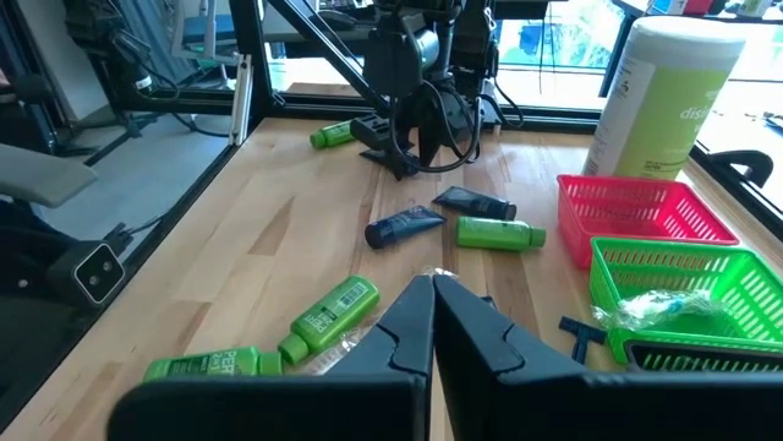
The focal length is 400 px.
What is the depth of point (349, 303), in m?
0.348
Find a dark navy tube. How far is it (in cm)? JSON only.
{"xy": [417, 219], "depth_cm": 46.2}
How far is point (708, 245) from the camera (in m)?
0.371
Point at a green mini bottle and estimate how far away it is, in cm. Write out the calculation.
Position in the image: (242, 360)
Edge pixels: (150, 366), (281, 360)
Apparent size = √((281 − 150)² + (366 − 360)²) = 131 px
True size ≈ 9.7 cm
Depth = focal length × true size ÷ apparent size = 400 × 9.7 ÷ 131 = 29.6 cm
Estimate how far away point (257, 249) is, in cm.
43.6
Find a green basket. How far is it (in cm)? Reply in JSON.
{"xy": [638, 267], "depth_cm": 38.6}
